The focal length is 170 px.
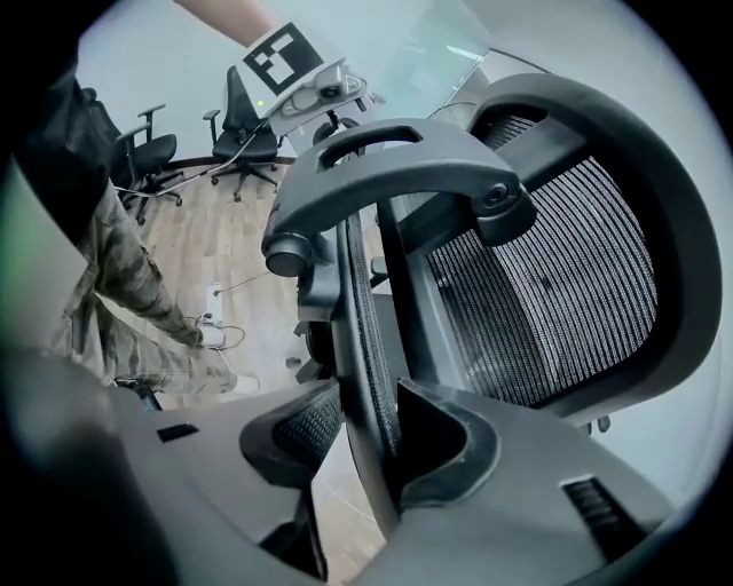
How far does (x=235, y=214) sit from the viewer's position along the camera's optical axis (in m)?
1.107

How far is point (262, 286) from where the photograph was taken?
3.315 ft

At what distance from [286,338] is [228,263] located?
0.642 metres

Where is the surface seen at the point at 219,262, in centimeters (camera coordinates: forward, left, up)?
(93.1, 98.6, 19.6)

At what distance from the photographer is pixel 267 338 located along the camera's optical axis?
2.969ft

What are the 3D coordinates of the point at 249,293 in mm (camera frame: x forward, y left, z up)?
(952, 739, -9)

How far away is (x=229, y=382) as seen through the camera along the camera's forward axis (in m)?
0.670

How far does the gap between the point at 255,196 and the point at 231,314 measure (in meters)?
1.073

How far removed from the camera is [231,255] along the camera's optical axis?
3.242ft

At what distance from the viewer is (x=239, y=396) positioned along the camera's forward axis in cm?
70.4

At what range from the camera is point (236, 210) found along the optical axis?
1.127m

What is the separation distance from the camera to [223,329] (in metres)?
0.813

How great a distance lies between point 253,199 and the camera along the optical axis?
4.043ft

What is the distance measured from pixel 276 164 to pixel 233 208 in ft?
2.796

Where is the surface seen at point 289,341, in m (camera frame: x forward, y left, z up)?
(0.952, 0.466, -0.294)
